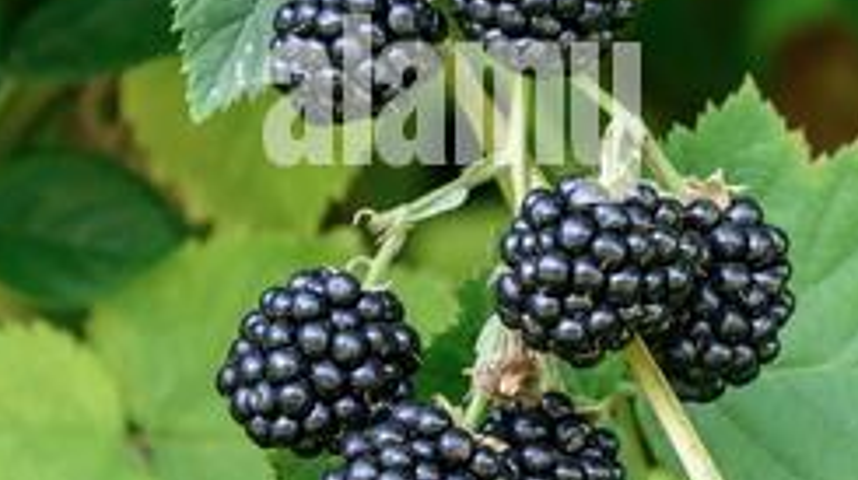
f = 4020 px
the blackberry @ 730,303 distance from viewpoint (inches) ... 17
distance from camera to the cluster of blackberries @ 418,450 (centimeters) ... 42
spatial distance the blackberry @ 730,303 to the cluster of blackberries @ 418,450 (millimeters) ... 38
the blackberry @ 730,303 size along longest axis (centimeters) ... 2
